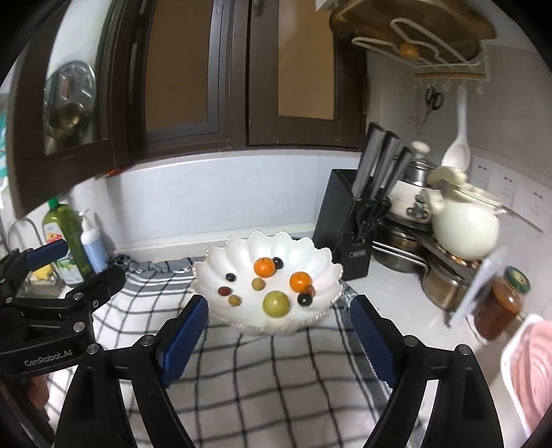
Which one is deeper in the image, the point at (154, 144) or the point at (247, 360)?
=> the point at (154, 144)
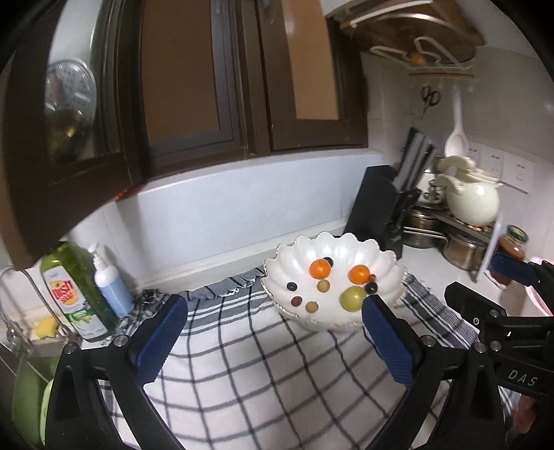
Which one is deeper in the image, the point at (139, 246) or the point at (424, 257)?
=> the point at (424, 257)
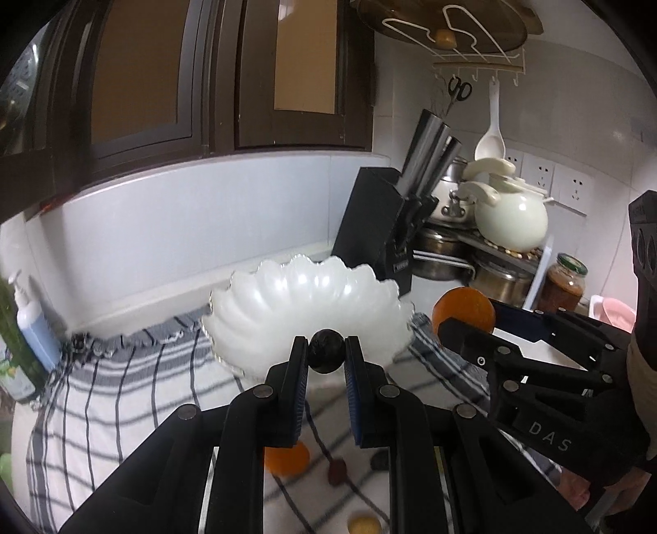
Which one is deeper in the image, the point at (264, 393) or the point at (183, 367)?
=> the point at (183, 367)
